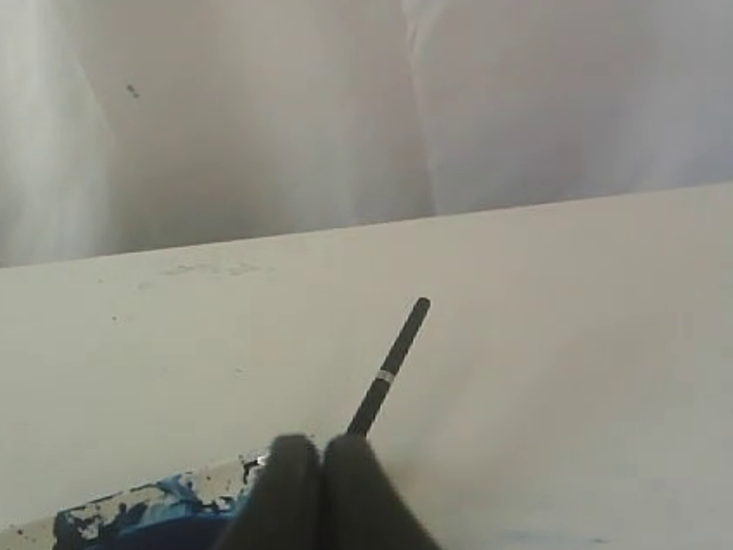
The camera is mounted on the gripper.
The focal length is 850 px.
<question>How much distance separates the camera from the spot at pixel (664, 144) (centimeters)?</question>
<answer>Roughly 66.7 centimeters.</answer>
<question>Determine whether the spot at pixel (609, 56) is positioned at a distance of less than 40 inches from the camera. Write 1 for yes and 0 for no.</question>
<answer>1</answer>
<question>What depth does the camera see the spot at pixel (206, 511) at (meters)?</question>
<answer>Roughly 0.453 meters.</answer>
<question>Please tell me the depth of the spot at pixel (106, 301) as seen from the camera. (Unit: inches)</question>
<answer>Roughly 24.1 inches.</answer>
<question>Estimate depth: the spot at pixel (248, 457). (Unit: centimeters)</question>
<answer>Roughly 45.7 centimeters.</answer>
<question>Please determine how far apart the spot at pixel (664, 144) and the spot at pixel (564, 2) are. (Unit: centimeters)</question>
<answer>Roughly 14.5 centimeters.</answer>
